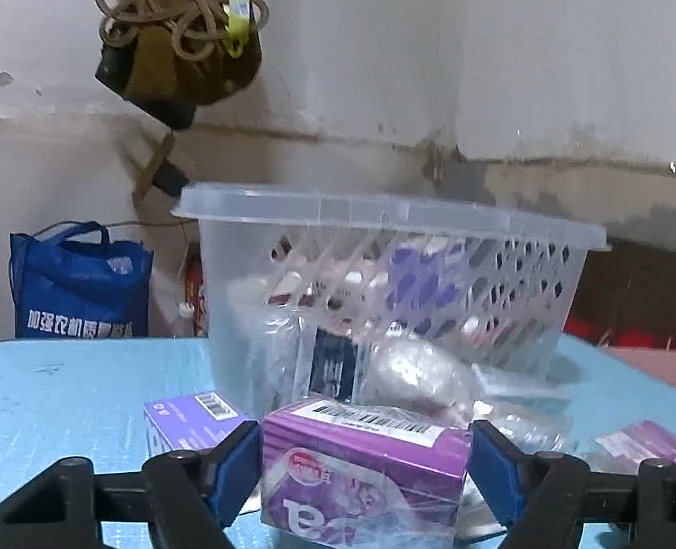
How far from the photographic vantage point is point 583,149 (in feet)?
3.676

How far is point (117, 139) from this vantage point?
873 mm

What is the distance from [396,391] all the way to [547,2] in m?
1.380

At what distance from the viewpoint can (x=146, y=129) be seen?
90.6 cm

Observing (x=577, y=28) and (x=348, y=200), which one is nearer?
(x=348, y=200)

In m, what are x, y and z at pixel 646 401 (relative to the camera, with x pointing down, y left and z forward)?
(0.099, -0.252, 0.336)

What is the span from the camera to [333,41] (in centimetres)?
113.1

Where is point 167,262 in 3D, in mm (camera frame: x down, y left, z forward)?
(-28, 355, 989)

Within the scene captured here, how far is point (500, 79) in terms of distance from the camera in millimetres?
1310

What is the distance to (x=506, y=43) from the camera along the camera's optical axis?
1283 mm

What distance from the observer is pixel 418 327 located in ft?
0.952

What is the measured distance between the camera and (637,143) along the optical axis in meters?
1.003

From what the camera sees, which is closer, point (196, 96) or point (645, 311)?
point (196, 96)

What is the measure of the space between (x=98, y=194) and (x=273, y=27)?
0.537 metres

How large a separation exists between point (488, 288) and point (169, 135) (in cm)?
79.4

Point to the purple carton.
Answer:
(365, 467)

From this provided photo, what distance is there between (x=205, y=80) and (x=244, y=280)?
605 mm

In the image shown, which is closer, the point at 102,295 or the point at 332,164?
the point at 102,295

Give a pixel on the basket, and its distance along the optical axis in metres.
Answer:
(391, 219), 0.253 metres
